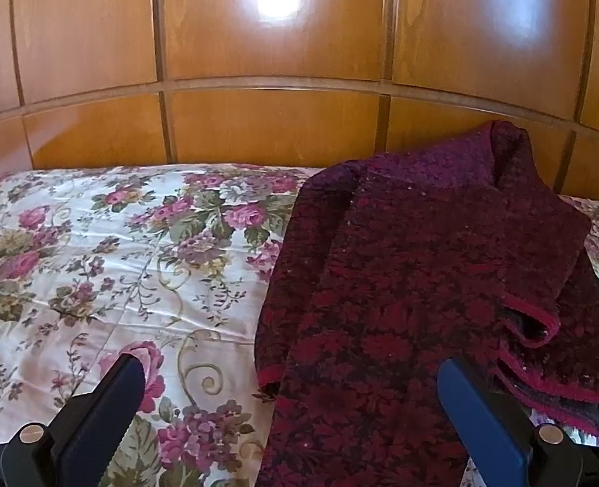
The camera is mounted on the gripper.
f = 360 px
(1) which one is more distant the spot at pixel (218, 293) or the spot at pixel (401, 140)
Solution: The spot at pixel (401, 140).
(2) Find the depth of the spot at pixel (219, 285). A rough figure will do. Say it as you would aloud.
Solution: Thirty-three centimetres.
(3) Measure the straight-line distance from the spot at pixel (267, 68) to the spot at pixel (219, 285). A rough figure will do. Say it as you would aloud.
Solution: Thirty-eight centimetres.
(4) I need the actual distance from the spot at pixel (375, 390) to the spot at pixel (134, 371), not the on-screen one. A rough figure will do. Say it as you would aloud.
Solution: Thirteen centimetres.
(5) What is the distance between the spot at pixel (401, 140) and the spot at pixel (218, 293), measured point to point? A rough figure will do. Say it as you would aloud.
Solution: Forty-two centimetres.
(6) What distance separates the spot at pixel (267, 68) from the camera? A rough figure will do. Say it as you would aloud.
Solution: Fifty-three centimetres.
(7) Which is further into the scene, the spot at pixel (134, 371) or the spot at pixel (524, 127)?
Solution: The spot at pixel (524, 127).
